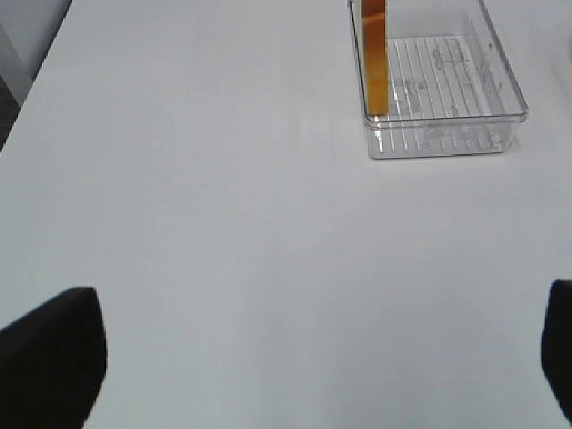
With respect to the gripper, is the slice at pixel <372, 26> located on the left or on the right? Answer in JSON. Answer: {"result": "right"}
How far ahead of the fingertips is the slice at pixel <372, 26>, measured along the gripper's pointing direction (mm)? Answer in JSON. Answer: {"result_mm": 356}
